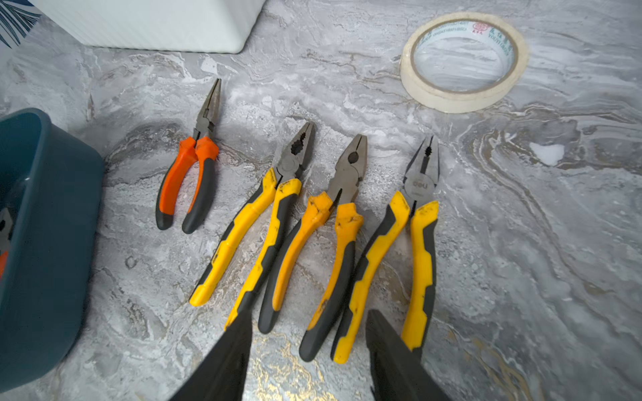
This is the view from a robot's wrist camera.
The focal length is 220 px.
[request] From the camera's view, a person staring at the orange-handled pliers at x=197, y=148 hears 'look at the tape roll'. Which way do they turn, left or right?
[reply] Right
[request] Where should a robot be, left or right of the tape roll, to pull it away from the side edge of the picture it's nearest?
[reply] Left
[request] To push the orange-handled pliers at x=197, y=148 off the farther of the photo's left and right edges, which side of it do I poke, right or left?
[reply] Left
